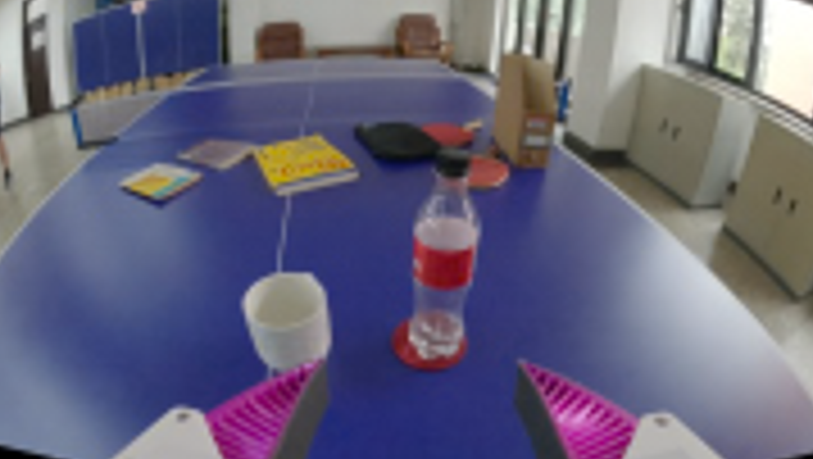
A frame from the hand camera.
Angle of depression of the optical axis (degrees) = 32
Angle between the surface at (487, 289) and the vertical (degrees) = 90
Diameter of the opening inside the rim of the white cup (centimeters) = 8.2
